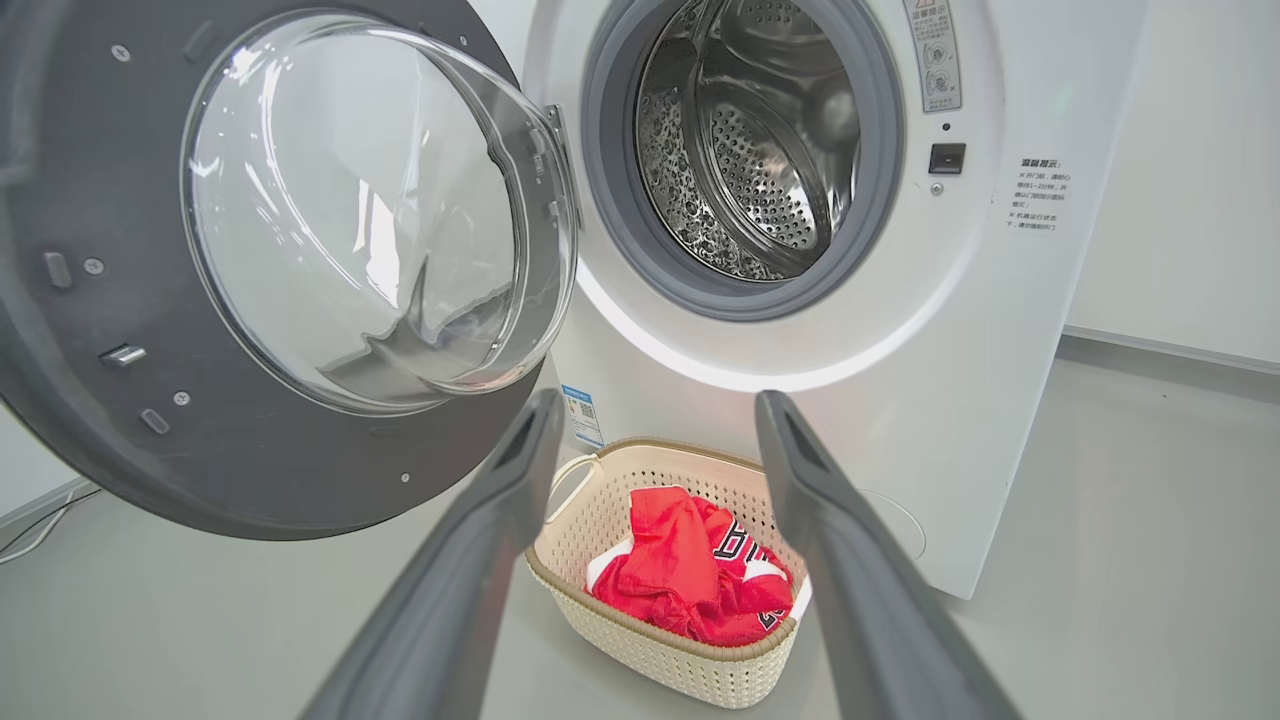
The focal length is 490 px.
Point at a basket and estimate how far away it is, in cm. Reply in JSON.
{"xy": [726, 676], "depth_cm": 39.5}
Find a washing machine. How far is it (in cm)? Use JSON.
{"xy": [913, 118], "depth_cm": 32.7}
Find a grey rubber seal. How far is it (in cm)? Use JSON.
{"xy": [726, 298], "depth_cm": 48.6}
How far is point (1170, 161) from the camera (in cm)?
62.6
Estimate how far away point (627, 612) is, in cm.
44.9
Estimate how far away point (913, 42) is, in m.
0.30
